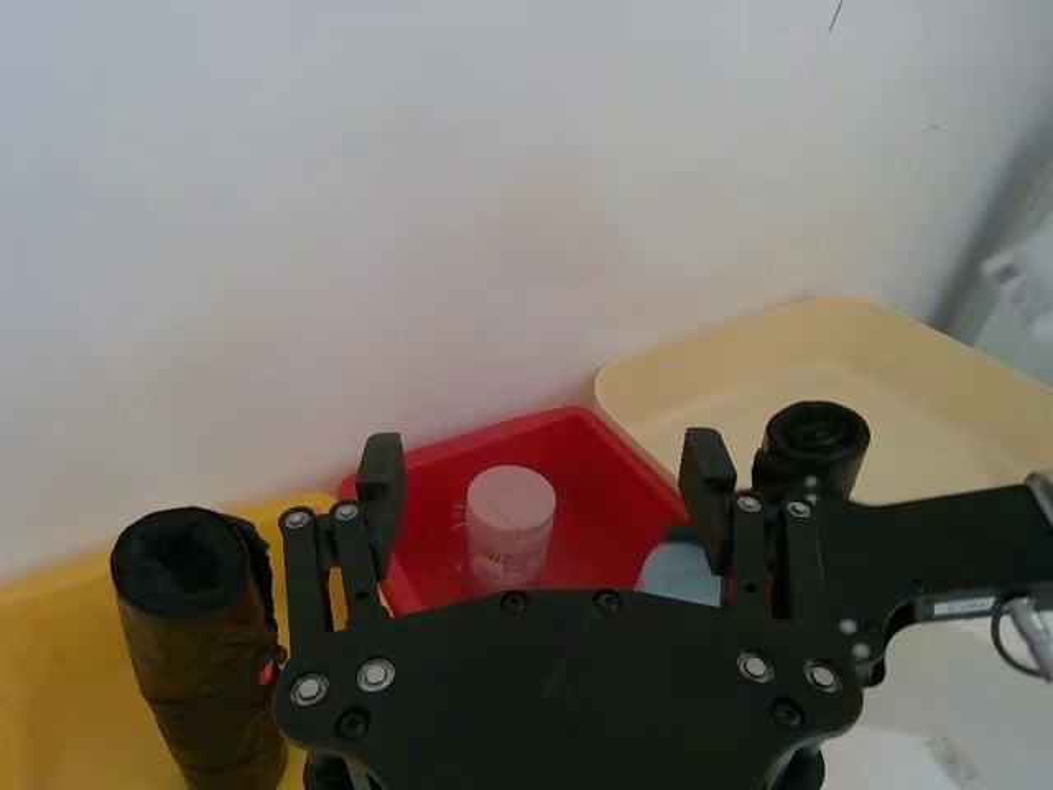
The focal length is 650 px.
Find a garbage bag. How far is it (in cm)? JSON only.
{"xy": [199, 659], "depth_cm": 21.9}
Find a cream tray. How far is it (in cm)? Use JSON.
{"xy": [856, 356], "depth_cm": 67.8}
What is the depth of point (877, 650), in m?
0.216
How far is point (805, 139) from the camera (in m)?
0.498
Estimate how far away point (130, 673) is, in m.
0.333
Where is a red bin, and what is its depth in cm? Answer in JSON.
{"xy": [566, 445], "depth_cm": 47.2}
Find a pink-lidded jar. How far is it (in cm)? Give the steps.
Location: (505, 522)
Edges: (466, 529), (552, 529)
Apparent span = 552 - 466 = 86 px
Physical span ~ 4.9 cm
Distance = focal length * physical span / apparent span = 650 * 4.9 / 86 = 37.0 cm
